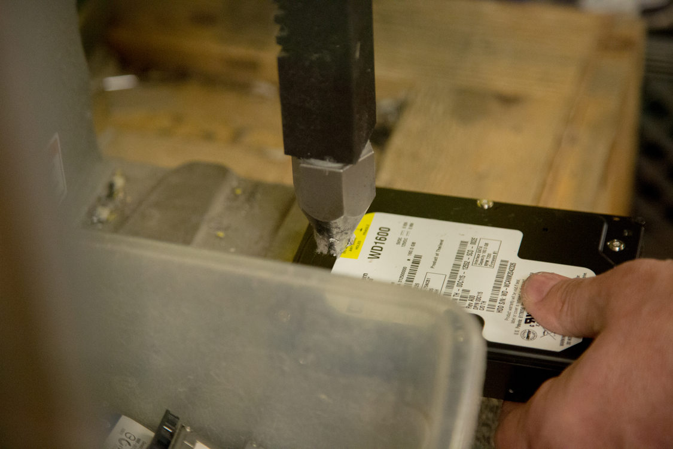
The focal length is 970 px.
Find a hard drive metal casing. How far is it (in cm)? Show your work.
Pixel: (534, 244)
Edge pixels: (308, 231), (634, 258)
Apparent span = √((634 − 308)² + (258 − 231)²) = 327 px
Real span ≈ 14.4 cm
Distance from the camera = focal length × real span ÷ apparent span = 970 × 14.4 ÷ 327 = 42.7 cm
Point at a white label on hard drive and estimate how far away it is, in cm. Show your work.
Pixel: (457, 270)
Edge pixels: (356, 230), (580, 339)
Apparent span = √((580 − 356)² + (339 − 230)²) = 249 px
Real span ≈ 10.6 cm
Distance from the camera = focal length × real span ÷ apparent span = 970 × 10.6 ÷ 249 = 41.3 cm
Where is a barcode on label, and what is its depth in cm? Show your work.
Pixel: (456, 269)
Edge pixels: (446, 296), (465, 240)
Apparent span = √((465 − 446)² + (296 − 240)²) = 59 px
Real span ≈ 2.5 cm
Distance from the camera = focal length × real span ÷ apparent span = 970 × 2.5 ÷ 59 = 41.1 cm
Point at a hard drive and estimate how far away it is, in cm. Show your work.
Pixel: (486, 269)
Edge pixels: (308, 228), (634, 258)
Apparent span = √((634 − 308)² + (258 − 228)²) = 327 px
Real span ≈ 14.1 cm
Distance from the camera = focal length × real span ÷ apparent span = 970 × 14.1 ÷ 327 = 41.8 cm
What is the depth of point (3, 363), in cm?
24.8
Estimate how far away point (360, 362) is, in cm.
35.1
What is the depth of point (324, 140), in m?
0.346
